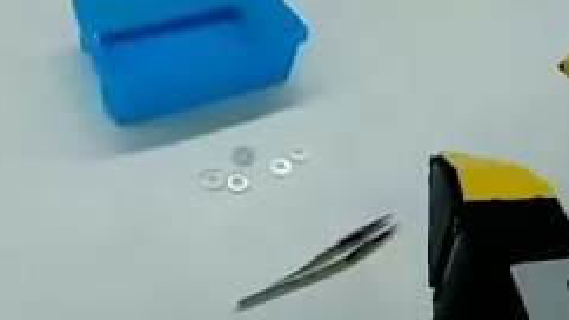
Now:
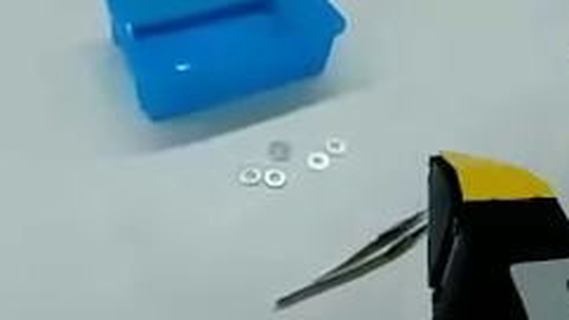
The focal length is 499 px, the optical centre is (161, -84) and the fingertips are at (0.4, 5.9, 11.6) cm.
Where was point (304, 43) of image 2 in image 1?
[269, 51]
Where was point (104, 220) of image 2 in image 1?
[71, 221]
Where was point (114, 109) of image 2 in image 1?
[81, 114]
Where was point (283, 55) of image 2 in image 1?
[248, 62]
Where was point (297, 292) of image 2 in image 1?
[258, 295]
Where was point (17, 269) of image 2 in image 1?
out of view
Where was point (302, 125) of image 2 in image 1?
[265, 132]
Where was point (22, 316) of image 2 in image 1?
out of view
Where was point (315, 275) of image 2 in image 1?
[275, 277]
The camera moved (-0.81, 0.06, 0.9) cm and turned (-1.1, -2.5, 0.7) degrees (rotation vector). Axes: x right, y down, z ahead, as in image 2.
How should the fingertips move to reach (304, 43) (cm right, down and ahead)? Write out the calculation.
Match in image 1: (269, 51)
Lens distortion: too large to triangulate
Depth by eye ≈ 35.5 cm
Right of the camera ≈ 10.8 cm
Down from the camera ≈ 9.6 cm
From the fingertips = (right, down, depth) - fingertips = (10.8, 9.6, 35.5) - (0.4, 5.9, 11.6) = (10.4, 3.7, 23.9) cm
Between the fingers? no
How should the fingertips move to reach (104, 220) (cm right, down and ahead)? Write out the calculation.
Match in image 1: (71, 221)
Lens distortion: too large to triangulate
Depth by eye ≈ 26.6 cm
Right of the camera ≈ -3.5 cm
Down from the camera ≈ 18.8 cm
From the fingertips = (right, down, depth) - fingertips = (-3.5, 18.8, 26.6) - (0.4, 5.9, 11.6) = (-3.9, 12.9, 15.0) cm
Between the fingers? no
